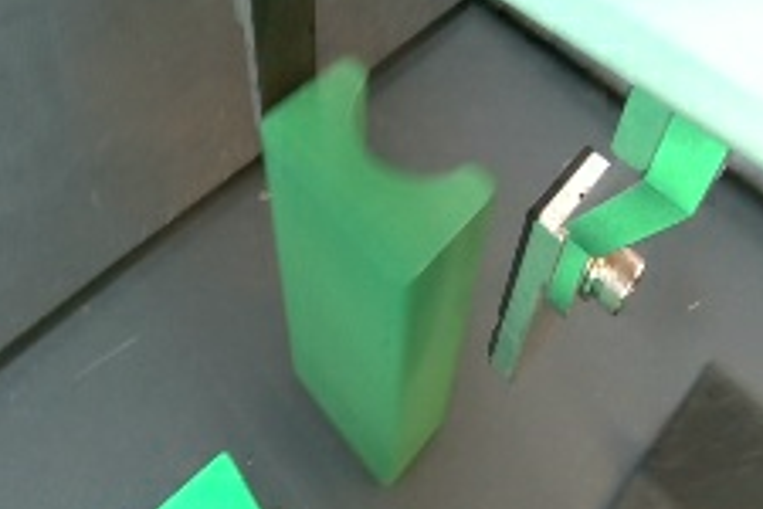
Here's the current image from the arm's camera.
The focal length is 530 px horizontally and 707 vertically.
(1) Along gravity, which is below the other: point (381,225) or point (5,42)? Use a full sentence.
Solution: Of point (381,225) and point (5,42), point (5,42) is lower.
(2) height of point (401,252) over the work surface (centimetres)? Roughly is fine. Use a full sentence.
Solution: Relative to the work surface, the height of point (401,252) is 10cm.
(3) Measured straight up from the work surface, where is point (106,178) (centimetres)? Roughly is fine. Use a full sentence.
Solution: Measured up from the work surface, point (106,178) is at 3cm.
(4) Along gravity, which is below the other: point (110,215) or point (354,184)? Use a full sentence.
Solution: The one that's lower is point (110,215).
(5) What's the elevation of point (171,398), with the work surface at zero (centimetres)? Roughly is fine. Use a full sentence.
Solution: Relative to the work surface, the height of point (171,398) is 0cm.
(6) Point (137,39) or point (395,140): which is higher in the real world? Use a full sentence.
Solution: The one that's higher is point (137,39).
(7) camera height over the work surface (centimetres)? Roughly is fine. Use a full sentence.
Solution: The lens's height over the work surface is 20cm.
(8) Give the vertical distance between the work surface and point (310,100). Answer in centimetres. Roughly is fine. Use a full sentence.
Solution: Measured up from the work surface, point (310,100) is at 10cm.
